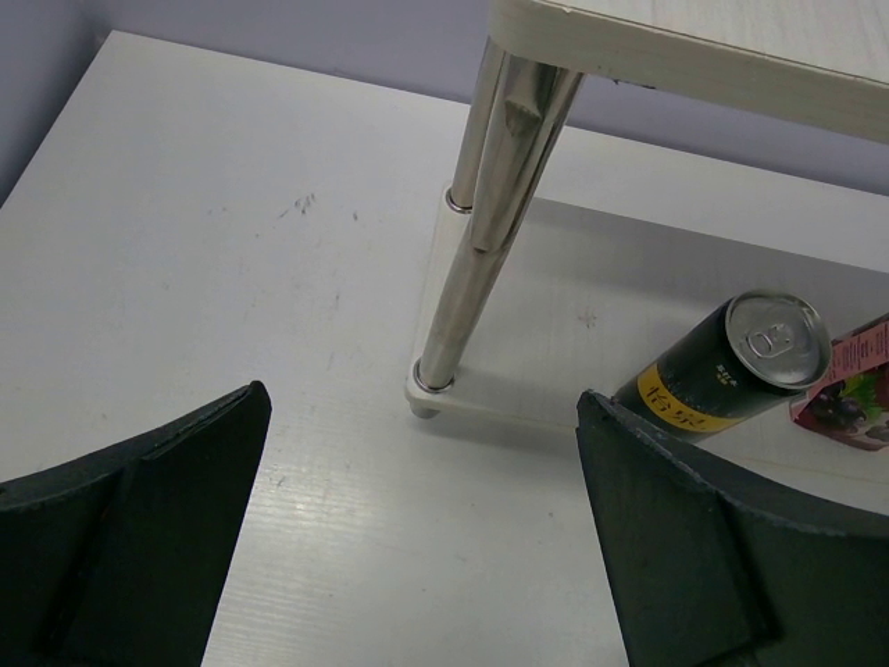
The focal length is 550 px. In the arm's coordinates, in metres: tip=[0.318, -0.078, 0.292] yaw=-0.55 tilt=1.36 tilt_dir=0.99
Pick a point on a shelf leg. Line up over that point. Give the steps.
Shelf leg: pixel (535, 93)
Going straight down, the gripper lands at: (371, 532)
Gap right in the image ≈ 0.026 m
Gap up in the image ≈ 0.083 m
Image right, in the arm's axes = (cos(yaw), sin(yaw)) = (cos(-0.55), sin(-0.55)) = (0.853, -0.523)
Image up, in the arm's axes = (-sin(yaw), cos(yaw)) = (0.523, 0.853)
Move = gap right · image right + gap up · image up = 0.026 · (0.853, -0.523) + 0.083 · (0.523, 0.853) = (0.066, 0.057) m
Target = tip + move = (0.318, -0.078) + (0.066, 0.057) = (0.384, -0.021) m
Length of the move = √(0.066² + 0.057²) = 0.087 m
Already lined up (within 0.02 m)? 0.087 ≥ 0.02, so no
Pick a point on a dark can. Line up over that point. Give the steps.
Dark can: pixel (760, 350)
Going straight down, the gripper lands at: (371, 532)
Gap right in the image ≈ 0.171 m
Gap up in the image ≈ 0.061 m
Image right, in the arm's axes = (cos(yaw), sin(yaw)) = (cos(-0.55), sin(-0.55)) = (0.853, -0.523)
Image up, in the arm's axes = (-sin(yaw), cos(yaw)) = (0.523, 0.853)
Move = gap right · image right + gap up · image up = 0.171 · (0.853, -0.523) + 0.061 · (0.523, 0.853) = (0.178, -0.037) m
Target = tip + move = (0.318, -0.078) + (0.178, -0.037) = (0.496, -0.115) m
Length of the move = √(0.178² + (-0.037)²) = 0.182 m
Already lined up (within 0.02 m)? 0.182 ≥ 0.02, so no
